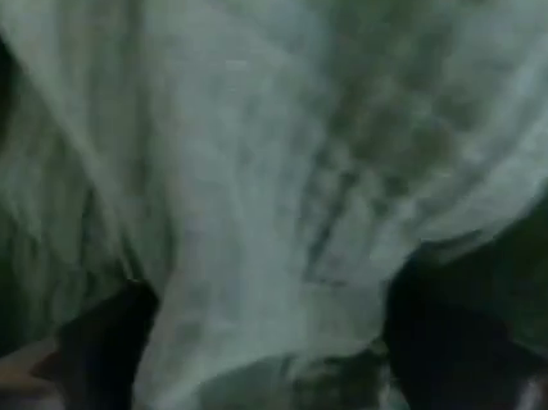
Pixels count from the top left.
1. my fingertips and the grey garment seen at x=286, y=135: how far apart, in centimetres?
It's 4.6 centimetres.
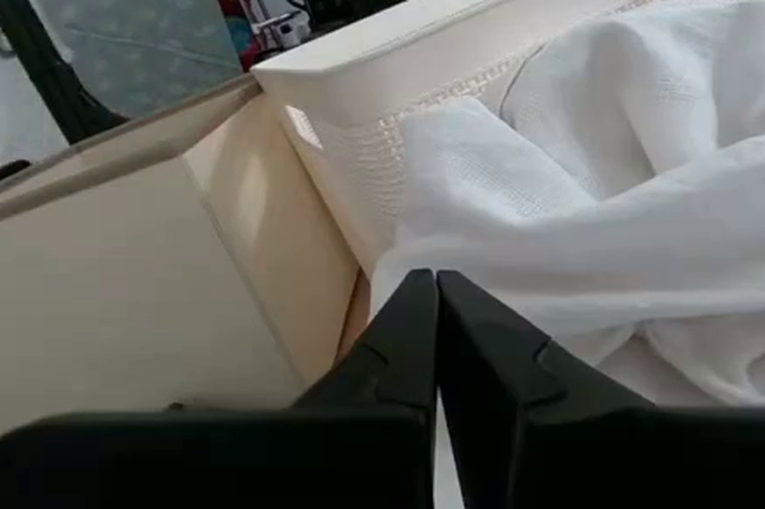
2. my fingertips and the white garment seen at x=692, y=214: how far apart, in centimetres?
It's 8.5 centimetres.
